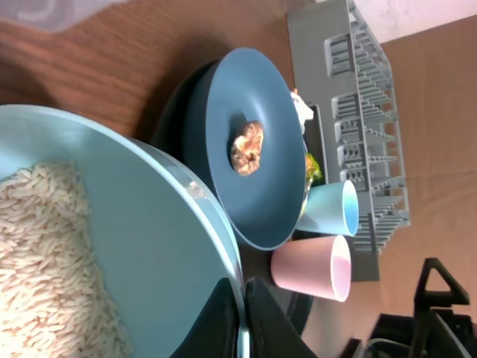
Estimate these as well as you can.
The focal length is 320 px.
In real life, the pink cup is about 10.1cm long.
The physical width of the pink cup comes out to 6.4cm.
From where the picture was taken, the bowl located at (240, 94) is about 36.7cm away.
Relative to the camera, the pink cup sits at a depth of 37.0cm.
